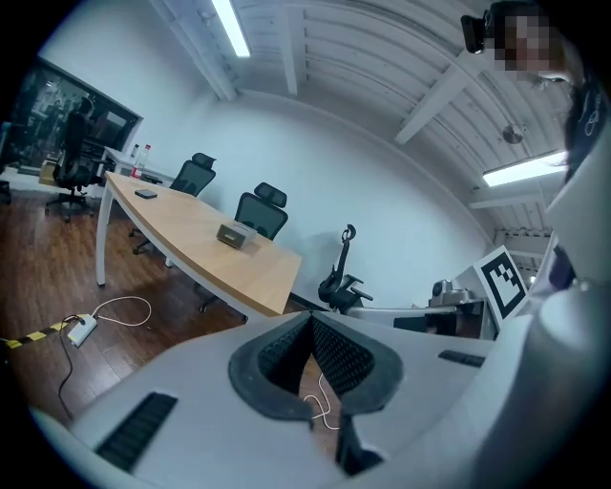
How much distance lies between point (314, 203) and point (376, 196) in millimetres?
882

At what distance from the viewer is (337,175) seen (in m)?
1.838

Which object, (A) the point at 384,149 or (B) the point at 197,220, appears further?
(A) the point at 384,149

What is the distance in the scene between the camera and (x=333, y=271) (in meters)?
1.608

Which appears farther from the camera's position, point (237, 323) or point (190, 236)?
point (237, 323)

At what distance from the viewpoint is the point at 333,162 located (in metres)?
1.824

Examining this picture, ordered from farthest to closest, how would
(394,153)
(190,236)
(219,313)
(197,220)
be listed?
1. (394,153)
2. (219,313)
3. (197,220)
4. (190,236)

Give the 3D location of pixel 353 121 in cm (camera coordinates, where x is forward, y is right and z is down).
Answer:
(165.4, 66.1, -174.4)

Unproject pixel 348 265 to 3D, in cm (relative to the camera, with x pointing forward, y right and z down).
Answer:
(190.6, 56.3, 31.2)

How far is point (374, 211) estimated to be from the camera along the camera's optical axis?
1867mm

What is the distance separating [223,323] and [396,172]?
108.47 inches

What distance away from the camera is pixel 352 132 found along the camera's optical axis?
69.51 inches

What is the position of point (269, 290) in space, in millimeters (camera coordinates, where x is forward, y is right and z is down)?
(408, -112, 142)

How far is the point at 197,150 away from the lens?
1794mm

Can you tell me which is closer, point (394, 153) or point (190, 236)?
point (190, 236)

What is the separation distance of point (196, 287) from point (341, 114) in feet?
9.297

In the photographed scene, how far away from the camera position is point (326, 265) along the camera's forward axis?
1.904 m

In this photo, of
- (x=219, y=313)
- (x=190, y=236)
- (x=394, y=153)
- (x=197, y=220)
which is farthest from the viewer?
(x=394, y=153)

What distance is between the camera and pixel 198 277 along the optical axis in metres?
0.331

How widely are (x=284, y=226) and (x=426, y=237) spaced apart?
2.146 m

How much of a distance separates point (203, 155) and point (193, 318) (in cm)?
180.8

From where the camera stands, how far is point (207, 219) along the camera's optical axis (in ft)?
2.407

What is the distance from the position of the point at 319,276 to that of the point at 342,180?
1.351 meters
